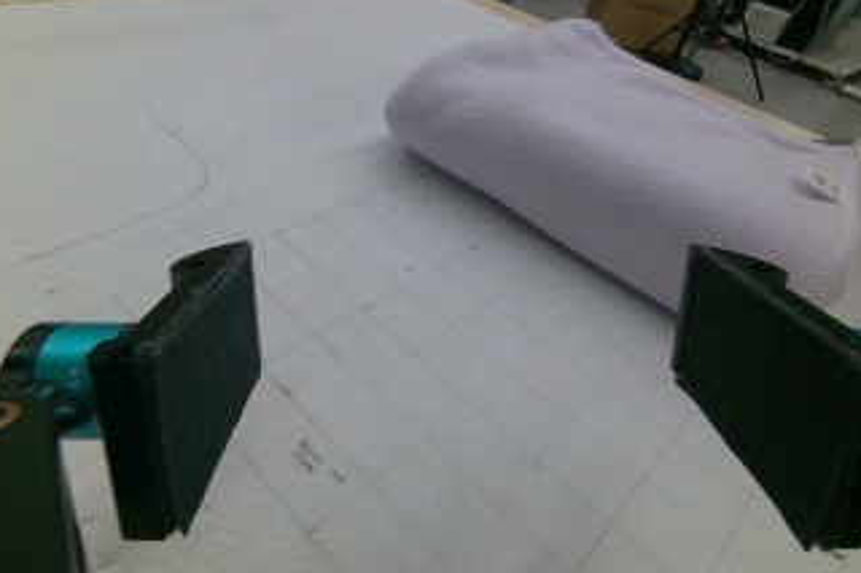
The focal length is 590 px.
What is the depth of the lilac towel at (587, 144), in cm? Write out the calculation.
Real span ≈ 17.3 cm
Opposite edges: (421, 70), (848, 262)
Span in pixels = √((848 − 421)² + (262 − 70)²) = 468 px
Depth = focal length × real span ÷ span in pixels = 590 × 17.3 ÷ 468 = 21.8 cm
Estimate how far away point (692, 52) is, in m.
2.559
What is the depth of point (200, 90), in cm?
29.7
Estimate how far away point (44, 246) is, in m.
0.192
